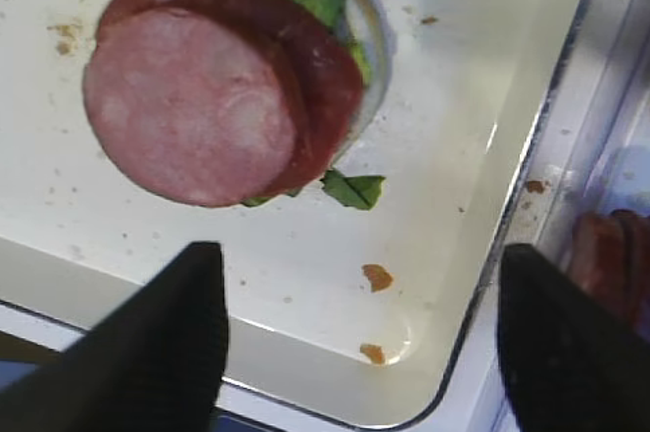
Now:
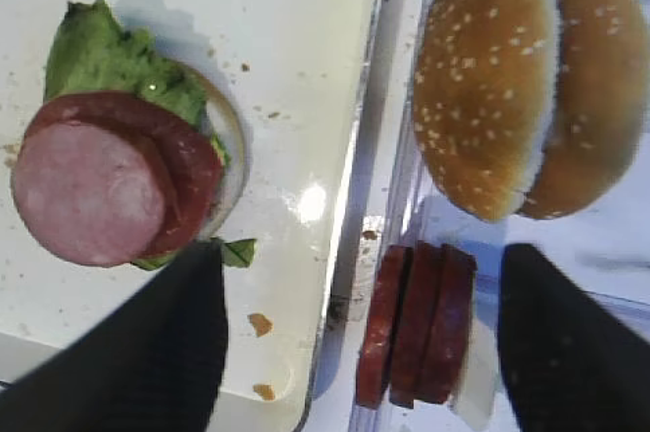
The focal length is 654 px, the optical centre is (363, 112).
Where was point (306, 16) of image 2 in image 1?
out of view
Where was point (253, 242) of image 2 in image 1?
[379, 180]
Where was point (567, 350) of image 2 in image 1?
on the gripper
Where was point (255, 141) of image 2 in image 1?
[399, 53]
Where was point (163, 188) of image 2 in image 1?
[294, 114]
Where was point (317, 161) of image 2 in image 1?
[482, 88]
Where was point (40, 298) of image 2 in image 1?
[98, 219]
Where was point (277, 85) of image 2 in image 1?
out of view
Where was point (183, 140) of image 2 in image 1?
[318, 47]
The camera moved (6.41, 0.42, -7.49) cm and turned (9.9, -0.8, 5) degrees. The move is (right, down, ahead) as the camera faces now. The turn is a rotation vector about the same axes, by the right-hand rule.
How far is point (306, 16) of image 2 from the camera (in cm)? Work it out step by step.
Same point in image 1: out of view, so can't triangulate
Estimated depth ≈ 28.5 cm
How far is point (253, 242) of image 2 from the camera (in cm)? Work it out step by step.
Same point in image 1: (379, 180)
Lens distortion: small
With the camera's turn undone = (379, 180) rotated by (-9.9, 0.8, -5) degrees = (400, 295)
Parallax in x = 400 − 253 = 147 px
Pixels from centre = 400 − 363 = 37 px
Depth = (focal length × move right − pixels from centre × move ahead) ÷ parallax = (654 × 6.41 − 37 × (-7.49)) ÷ 147 = (4192.14 − (-277.13)) ÷ 147 = 4469.27 ÷ 147 = 30.4 cm
